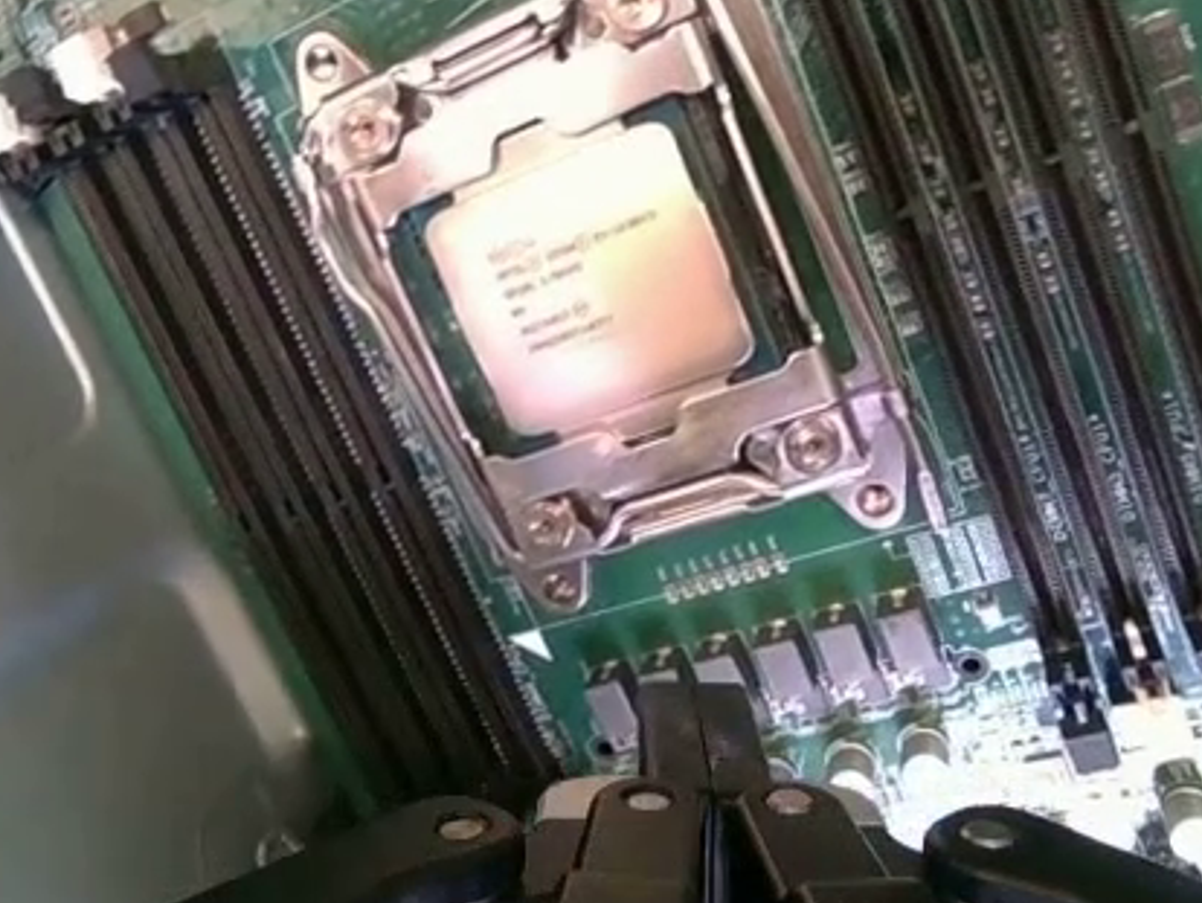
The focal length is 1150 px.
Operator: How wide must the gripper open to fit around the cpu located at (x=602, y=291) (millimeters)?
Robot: 43 mm
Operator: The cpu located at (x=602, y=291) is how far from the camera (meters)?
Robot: 0.172 m
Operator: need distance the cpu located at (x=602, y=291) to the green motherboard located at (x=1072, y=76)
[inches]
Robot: 2.8 in
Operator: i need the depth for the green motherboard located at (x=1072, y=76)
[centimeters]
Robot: 15.1 cm
